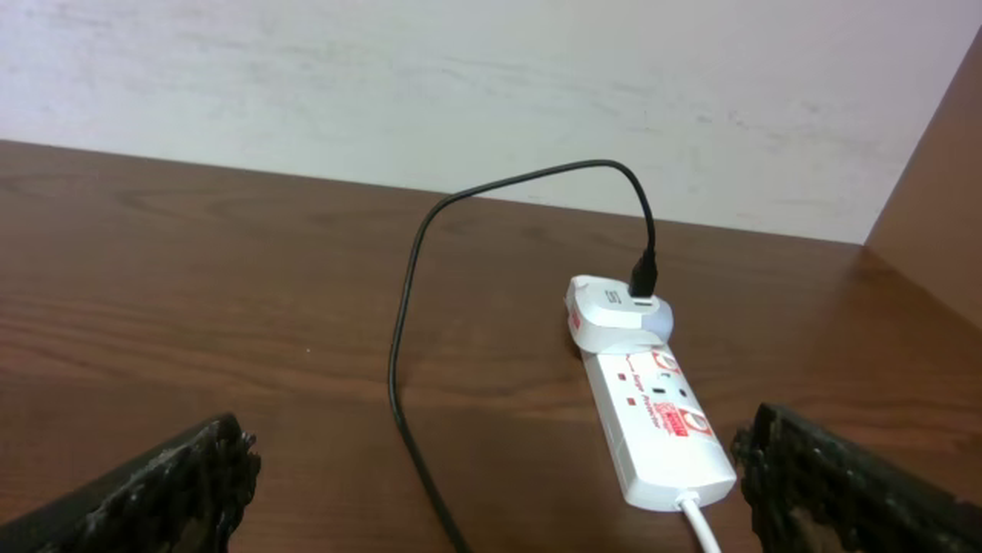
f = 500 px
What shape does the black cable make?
A tall, curved arch
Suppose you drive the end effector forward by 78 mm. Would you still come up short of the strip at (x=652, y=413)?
Yes
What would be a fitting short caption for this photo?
Charging setup on a wooden table
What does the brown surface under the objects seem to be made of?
It seems to be made of wood or a wood-look laminate.
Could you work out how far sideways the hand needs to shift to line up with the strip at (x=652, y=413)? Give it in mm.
Right: 99 mm
